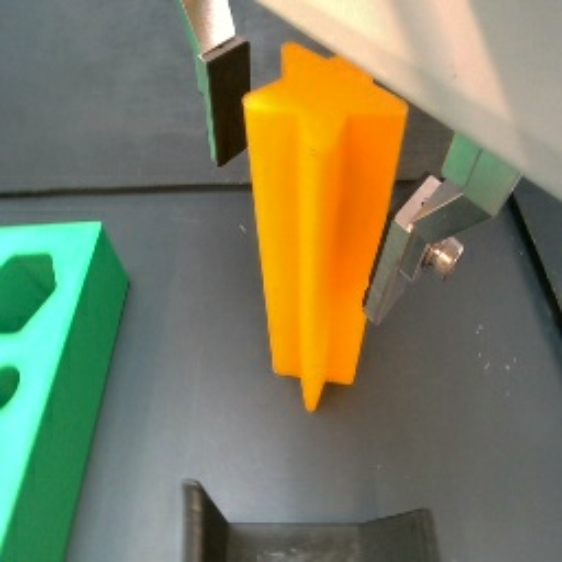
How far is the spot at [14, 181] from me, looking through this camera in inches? 12.9 inches.
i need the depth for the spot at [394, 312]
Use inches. 9.8 inches.
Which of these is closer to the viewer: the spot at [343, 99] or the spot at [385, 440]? The spot at [343, 99].
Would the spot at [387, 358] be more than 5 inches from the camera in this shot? Yes.
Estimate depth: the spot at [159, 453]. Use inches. 8.4 inches.
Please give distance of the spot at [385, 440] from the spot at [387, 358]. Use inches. 1.7 inches.
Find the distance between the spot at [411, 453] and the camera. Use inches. 8.0 inches.
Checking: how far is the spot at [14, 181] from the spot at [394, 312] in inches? 14.1 inches.
